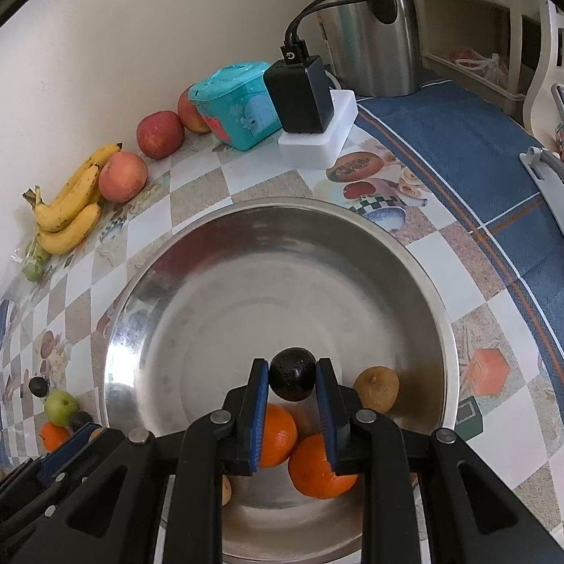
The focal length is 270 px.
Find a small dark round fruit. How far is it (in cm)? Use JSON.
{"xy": [293, 367], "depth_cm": 11.7}
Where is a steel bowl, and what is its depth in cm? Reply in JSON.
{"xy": [262, 277], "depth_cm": 18.9}
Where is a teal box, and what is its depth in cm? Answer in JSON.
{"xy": [233, 100], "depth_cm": 20.1}
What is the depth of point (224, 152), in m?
0.272
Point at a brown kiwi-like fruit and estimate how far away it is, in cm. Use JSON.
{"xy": [375, 386], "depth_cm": 12.2}
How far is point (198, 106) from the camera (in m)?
0.217
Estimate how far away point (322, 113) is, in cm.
18.1
